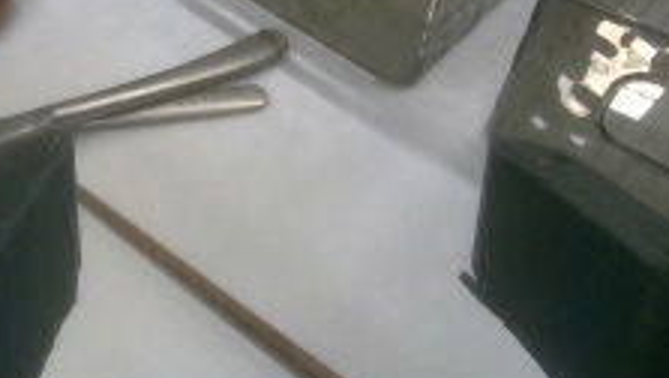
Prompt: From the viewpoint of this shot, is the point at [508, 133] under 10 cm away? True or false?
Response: False.

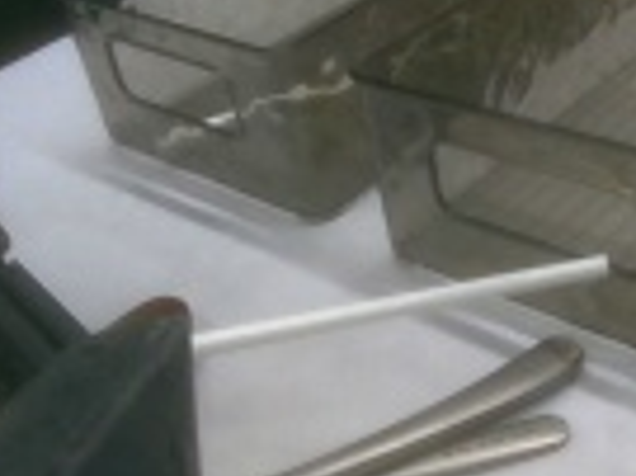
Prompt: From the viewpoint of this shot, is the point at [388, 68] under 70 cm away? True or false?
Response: True.

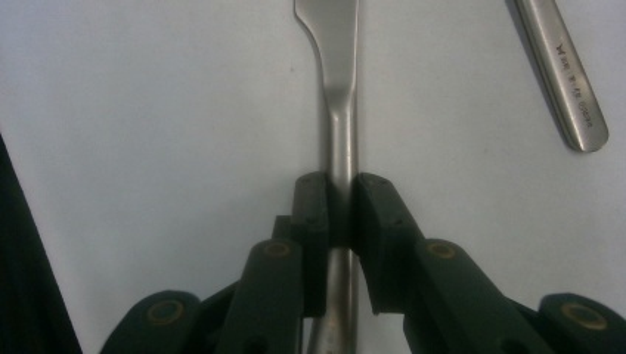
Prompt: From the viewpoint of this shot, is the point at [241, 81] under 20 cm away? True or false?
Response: True.

